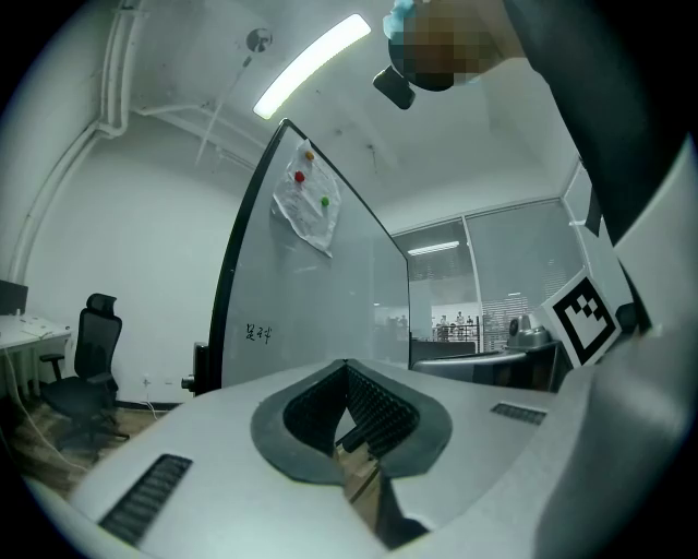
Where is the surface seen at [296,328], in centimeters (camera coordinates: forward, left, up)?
(31.3, 10.1, -9.7)

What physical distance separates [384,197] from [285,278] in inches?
96.47

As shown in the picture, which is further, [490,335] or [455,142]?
[455,142]

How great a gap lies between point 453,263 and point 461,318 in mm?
580

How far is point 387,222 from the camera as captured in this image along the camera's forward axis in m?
2.173

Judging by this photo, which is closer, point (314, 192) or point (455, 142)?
point (314, 192)

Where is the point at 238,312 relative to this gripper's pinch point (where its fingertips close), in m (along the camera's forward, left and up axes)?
(0.111, 0.173, 0.003)

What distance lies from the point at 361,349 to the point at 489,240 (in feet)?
5.917

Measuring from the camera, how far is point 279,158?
0.303 metres

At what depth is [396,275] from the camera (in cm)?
94.1

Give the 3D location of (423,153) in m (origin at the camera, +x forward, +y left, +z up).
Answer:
(1.935, -1.123, 1.854)

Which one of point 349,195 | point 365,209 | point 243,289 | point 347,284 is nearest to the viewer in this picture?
point 243,289

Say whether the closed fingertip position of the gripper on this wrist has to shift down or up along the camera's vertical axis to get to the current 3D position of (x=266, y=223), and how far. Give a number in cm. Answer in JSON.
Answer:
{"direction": "up", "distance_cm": 15.7}

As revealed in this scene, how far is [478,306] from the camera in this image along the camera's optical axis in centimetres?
135.3

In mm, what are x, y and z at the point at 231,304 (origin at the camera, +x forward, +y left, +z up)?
(215, 172, -36)

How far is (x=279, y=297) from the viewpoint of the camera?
0.289 m

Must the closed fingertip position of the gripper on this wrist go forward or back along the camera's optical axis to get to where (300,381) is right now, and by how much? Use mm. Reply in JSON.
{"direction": "back", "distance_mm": 35}

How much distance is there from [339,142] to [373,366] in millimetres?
2694

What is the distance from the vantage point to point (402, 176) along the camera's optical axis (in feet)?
7.126

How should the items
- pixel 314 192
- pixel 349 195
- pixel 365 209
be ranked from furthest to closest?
pixel 365 209 > pixel 349 195 > pixel 314 192

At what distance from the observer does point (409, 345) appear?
3.620 feet

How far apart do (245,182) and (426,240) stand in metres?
2.449

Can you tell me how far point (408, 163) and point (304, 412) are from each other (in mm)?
2977

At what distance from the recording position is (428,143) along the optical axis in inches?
69.73

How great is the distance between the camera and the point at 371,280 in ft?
2.067

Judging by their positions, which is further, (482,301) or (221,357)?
(482,301)

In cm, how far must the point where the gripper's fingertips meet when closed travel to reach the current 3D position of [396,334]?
82.8
